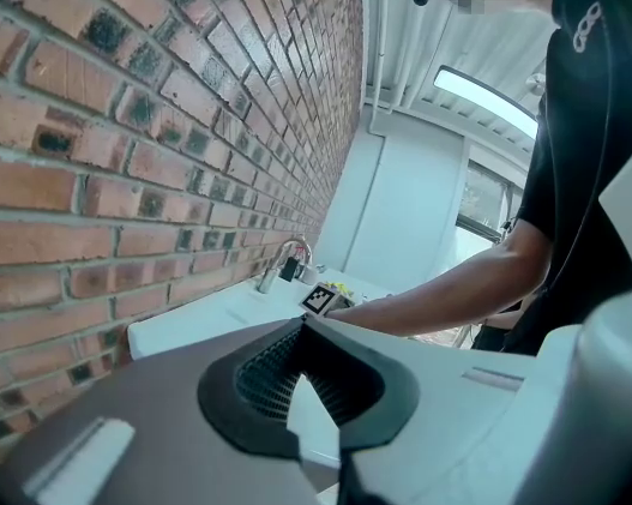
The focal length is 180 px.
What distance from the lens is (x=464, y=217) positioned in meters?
1.897

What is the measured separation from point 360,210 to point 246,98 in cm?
181.1

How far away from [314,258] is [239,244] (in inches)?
62.76

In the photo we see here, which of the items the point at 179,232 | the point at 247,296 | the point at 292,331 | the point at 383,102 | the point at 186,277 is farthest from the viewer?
the point at 383,102

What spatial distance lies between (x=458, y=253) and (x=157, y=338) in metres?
2.771

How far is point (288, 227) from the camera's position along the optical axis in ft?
2.969

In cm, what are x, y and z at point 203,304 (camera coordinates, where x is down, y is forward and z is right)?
(14.5, 43.1, -29.8)

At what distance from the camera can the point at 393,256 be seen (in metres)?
1.940

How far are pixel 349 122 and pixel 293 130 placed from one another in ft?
3.792

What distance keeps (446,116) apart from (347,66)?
1735 millimetres

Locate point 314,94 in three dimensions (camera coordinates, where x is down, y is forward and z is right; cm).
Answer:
(-61.4, 55.2, 0.4)

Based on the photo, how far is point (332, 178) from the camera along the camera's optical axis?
1.553 metres

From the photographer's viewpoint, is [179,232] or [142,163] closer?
[142,163]

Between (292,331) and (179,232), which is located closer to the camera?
(292,331)

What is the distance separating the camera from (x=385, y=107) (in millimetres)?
1653

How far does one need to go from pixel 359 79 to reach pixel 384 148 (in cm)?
89.0

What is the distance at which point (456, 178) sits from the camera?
1.730 m

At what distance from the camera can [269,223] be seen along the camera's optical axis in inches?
26.54

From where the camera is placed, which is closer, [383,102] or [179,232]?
[179,232]

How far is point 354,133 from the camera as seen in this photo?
1.803 m

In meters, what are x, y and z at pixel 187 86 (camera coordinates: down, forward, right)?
(-0.245, 0.167, -0.191)

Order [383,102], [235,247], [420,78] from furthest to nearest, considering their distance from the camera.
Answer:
[383,102]
[420,78]
[235,247]

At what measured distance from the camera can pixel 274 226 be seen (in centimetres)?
72.5
